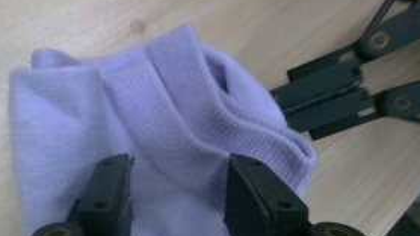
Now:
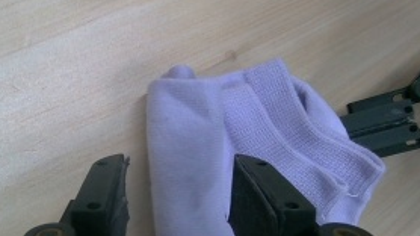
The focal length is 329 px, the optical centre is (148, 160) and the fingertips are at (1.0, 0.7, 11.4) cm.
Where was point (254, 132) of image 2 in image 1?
[155, 124]
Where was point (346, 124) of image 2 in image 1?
[281, 100]
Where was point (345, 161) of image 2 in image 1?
[271, 151]
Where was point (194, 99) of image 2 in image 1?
[58, 94]
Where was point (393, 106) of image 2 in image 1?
[339, 69]
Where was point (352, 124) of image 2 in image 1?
[292, 97]
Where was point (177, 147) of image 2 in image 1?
[41, 159]
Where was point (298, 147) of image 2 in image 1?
[212, 139]
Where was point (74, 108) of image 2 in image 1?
out of view
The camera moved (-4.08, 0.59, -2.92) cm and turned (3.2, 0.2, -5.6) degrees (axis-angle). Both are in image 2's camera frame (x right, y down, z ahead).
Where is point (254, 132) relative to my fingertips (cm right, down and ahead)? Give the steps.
Match in image 1: (155, 124)
Lens distortion: small
Without the rotation = (155, 124) rotated by (-3.2, -0.2, 5.6) degrees = (156, 143)
Shift in x = 156 - 254 = -98 px
Pixels from centre = 156 - 148 = 8 px
Depth = (focal length * move right - pixels from centre * move ahead) / shift = (329 * (-4.08) - 8 * (-2.92)) / (-98) = (-1342.32 - (-23.36)) / (-98) = -1318.96 / (-98) = 13.5 cm
Right of the camera = (x - centre x) * depth / focal length = (254 - 148) * 13.5 / 329 = 4.3 cm
Down from the camera = (y - centre y) * depth / focal length = (132 - 160) * 13.5 / 329 = -1.1 cm
Offset = (right, down, depth) - fingertips = (4.3, -1.1, 13.5) - (1.0, 0.7, 11.4) = (3.3, -1.8, 2.1) cm
Would closing now pinch that exact spot? no
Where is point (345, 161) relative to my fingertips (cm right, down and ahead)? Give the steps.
Match in image 1: (271, 151)
Lens distortion: small
Without the rotation = (271, 151) rotated by (-3.2, -0.2, 5.6) degrees = (269, 181)
Shift in x = 269 - 345 = -76 px
Pixels from centre = 269 - 148 = 121 px
Depth = (focal length * move right - pixels from centre * move ahead) / shift = (329 * (-4.08) - 121 * (-2.92)) / (-76) = (-1342.32 - (-353.32)) / (-76) = -989 / (-76) = 13.0 cm
Right of the camera = (x - centre x) * depth / focal length = (345 - 148) * 13.0 / 329 = 7.8 cm
Down from the camera = (y - centre y) * depth / focal length = (161 - 160) * 13.0 / 329 = 0.0 cm
Offset = (right, down, depth) - fingertips = (7.8, 0.0, 13.0) - (1.0, 0.7, 11.4) = (6.8, -0.7, 1.6) cm
Would closing now pinch that exact spot? no
